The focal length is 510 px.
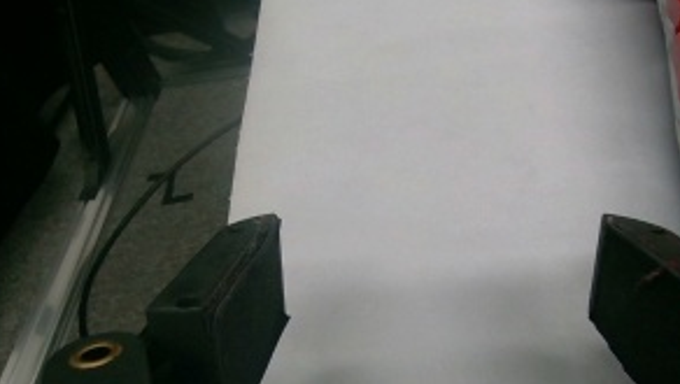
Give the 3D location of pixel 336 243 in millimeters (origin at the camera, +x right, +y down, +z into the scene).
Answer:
(-1, 15, 145)

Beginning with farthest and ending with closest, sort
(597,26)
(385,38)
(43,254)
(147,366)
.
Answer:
1. (43,254)
2. (385,38)
3. (597,26)
4. (147,366)

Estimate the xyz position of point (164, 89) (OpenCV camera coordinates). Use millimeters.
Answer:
(-442, -258, 1350)

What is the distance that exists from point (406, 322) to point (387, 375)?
1.4 centimetres

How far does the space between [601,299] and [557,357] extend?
0.031 metres

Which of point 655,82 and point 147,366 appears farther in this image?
point 655,82

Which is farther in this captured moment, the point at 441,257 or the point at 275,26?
the point at 275,26

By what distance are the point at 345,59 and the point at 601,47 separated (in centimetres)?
9.4

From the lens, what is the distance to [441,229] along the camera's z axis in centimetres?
14.0

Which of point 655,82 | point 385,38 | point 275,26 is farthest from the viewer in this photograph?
point 275,26

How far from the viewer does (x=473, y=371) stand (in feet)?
0.373

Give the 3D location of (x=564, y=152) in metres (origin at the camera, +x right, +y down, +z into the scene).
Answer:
(0.068, -0.012, 0.148)

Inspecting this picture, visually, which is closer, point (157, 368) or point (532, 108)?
point (157, 368)

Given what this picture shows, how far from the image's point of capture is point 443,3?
211 millimetres

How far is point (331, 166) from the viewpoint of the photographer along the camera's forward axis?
165 millimetres

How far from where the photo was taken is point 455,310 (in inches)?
4.89

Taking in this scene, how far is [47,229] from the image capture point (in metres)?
1.105

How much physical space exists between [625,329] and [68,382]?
0.082 meters

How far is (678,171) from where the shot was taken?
134 millimetres

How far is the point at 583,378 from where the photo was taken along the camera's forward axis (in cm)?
10.7

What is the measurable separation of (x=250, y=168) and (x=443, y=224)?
68 mm

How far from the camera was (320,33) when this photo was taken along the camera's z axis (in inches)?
8.48

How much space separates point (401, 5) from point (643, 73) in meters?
0.101
